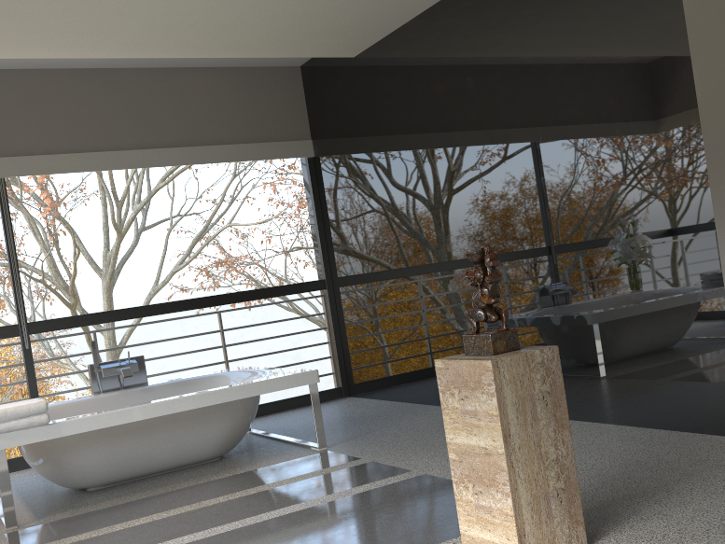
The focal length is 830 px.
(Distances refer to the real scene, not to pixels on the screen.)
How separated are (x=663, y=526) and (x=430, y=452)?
1.88 meters

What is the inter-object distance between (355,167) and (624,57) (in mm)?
2889

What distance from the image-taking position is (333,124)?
23.1ft

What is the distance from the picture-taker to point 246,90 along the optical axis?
23.5 feet

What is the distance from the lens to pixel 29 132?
247 inches

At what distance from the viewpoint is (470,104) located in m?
5.43

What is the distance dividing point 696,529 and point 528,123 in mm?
2783

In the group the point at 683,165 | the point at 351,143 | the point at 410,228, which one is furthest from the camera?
the point at 351,143

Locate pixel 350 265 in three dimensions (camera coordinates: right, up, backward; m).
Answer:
(-0.11, 0.06, -7.11)

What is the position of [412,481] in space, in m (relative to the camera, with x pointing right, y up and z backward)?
(0.25, -1.03, -4.04)

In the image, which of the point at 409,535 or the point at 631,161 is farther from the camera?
the point at 631,161

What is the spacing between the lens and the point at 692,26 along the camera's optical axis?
155 inches

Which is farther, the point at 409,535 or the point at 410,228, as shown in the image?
the point at 410,228

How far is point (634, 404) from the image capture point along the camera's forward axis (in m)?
4.53

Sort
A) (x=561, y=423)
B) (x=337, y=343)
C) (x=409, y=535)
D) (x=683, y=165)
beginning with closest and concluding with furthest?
(x=561, y=423) < (x=409, y=535) < (x=683, y=165) < (x=337, y=343)

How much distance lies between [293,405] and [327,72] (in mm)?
2868

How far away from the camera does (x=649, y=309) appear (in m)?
4.35

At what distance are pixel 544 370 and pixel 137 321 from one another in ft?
57.9

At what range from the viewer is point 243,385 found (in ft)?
16.3

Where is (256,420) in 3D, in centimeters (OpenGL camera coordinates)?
(-89, -124, -685)

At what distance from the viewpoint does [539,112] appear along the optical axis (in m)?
4.88

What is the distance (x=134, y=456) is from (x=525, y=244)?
8.86ft

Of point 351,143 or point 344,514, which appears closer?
point 344,514
